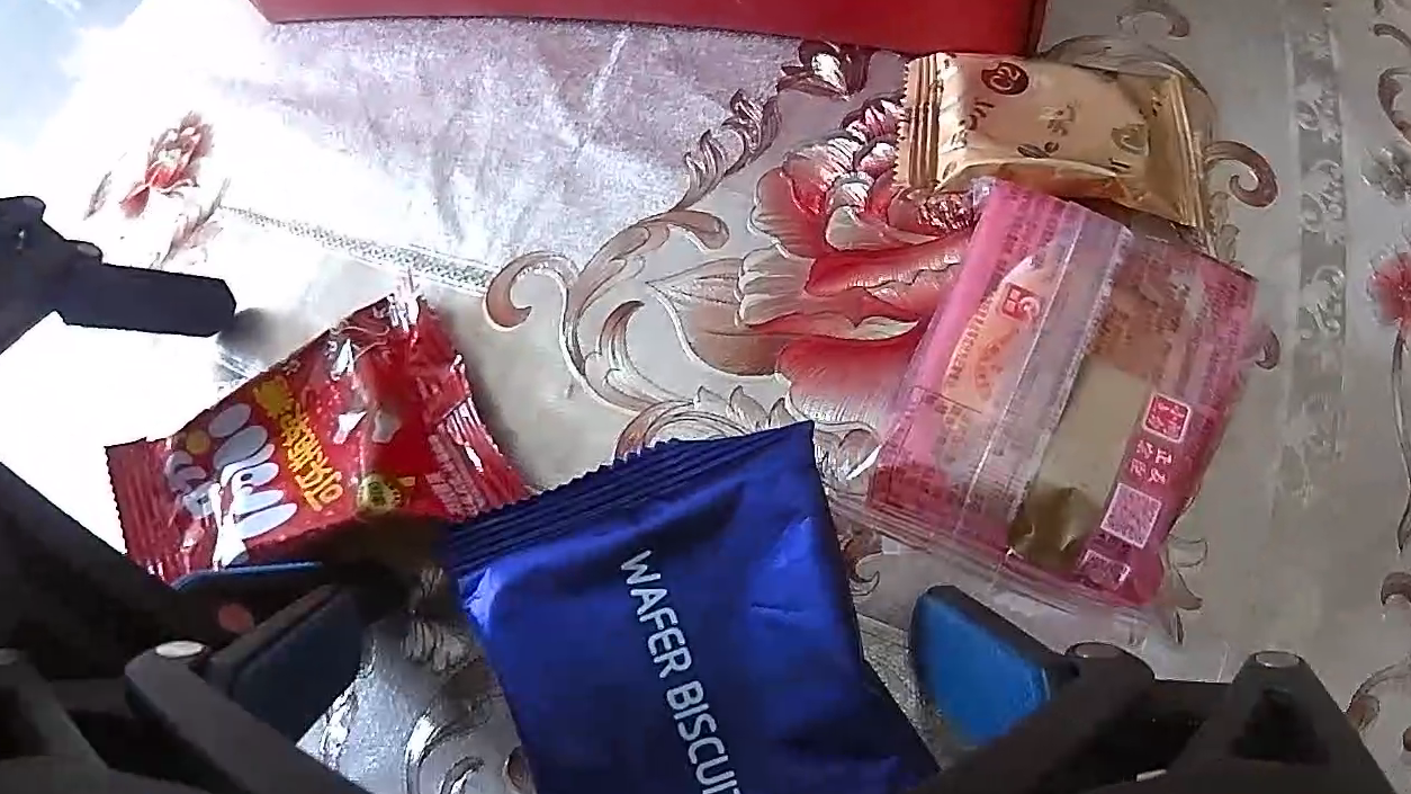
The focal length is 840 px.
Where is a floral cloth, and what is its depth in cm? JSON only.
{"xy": [731, 267], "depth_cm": 18.9}
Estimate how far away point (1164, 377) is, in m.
0.128
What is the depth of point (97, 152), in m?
0.291
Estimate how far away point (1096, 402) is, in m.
0.130
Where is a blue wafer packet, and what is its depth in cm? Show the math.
Location: (663, 613)
Edges: (518, 727), (851, 605)
Apparent span = √((851 − 518)² + (727 − 605)²) = 355 px
Real span ≈ 5.7 cm
Distance from the camera = focal length × real span ÷ apparent span = 840 × 5.7 ÷ 355 = 13.5 cm
